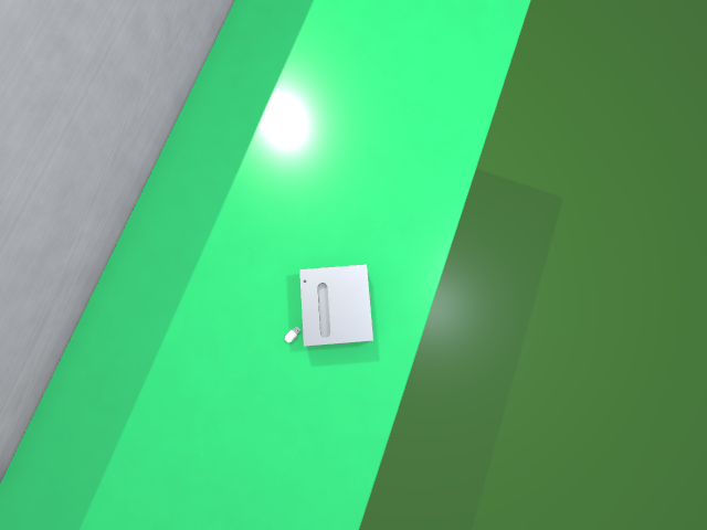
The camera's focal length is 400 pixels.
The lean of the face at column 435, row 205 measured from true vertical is 90 degrees.
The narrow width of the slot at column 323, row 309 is 21 millimeters.
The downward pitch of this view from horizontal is 79 degrees.
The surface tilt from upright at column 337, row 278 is 90 degrees.
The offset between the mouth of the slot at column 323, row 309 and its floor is 11 millimeters.
